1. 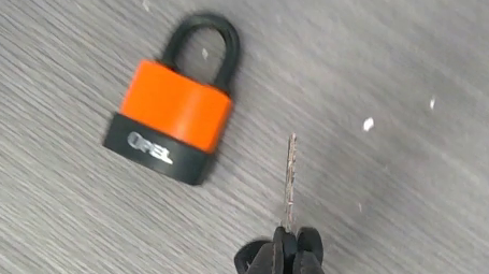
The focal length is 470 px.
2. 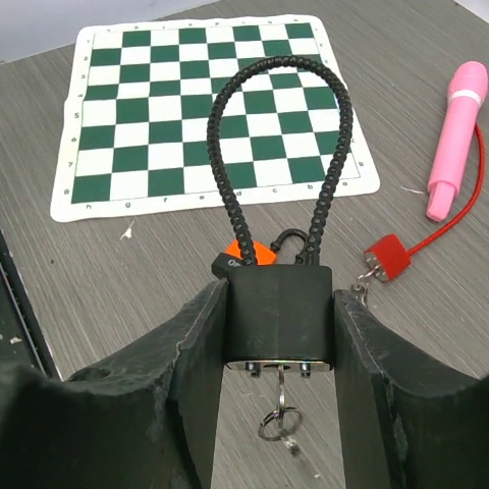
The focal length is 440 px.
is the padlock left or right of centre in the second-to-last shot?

left

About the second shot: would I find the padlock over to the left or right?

right

